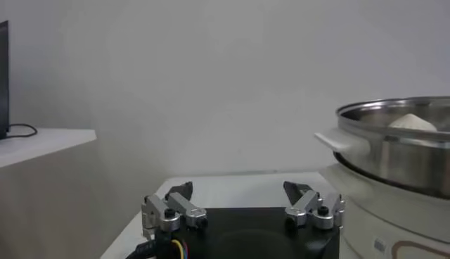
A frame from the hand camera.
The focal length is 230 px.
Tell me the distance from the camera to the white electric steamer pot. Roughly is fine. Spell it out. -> Two hundred sixty-seven millimetres
